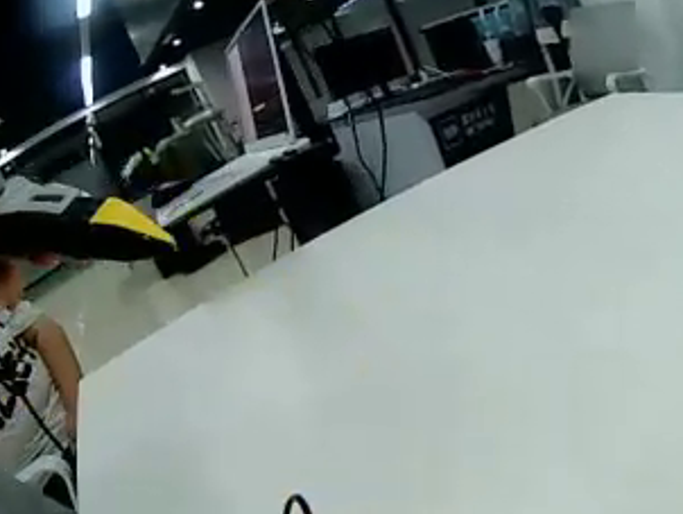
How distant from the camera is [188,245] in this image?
423.6 centimetres

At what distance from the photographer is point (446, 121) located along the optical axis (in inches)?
88.97

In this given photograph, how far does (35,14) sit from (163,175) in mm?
1979

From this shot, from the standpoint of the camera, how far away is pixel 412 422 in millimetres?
260

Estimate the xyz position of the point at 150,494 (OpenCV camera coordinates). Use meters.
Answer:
(-0.128, 0.157, 0.274)

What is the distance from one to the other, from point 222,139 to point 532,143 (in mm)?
4134

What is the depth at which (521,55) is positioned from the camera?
8.063ft

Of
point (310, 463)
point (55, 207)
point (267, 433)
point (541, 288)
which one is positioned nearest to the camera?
point (55, 207)

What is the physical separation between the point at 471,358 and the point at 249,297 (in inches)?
12.33

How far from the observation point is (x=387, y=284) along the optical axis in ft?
1.449

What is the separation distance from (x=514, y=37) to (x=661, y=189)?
96.53 inches

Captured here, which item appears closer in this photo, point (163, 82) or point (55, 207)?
point (55, 207)

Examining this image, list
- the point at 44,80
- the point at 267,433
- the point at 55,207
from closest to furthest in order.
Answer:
the point at 55,207
the point at 267,433
the point at 44,80

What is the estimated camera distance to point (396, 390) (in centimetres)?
29.2

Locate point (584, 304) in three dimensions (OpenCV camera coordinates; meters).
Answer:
(0.168, 0.027, 0.300)

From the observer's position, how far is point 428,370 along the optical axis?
0.300 m

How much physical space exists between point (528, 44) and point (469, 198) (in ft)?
7.576

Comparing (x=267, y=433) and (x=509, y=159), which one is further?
(x=509, y=159)

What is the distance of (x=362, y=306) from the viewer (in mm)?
419

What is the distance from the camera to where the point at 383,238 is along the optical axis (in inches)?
22.00

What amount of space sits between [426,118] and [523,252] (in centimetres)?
192.8

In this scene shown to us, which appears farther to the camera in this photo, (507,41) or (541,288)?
(507,41)

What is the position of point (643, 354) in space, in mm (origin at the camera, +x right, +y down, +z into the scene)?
(176, 48, 234)
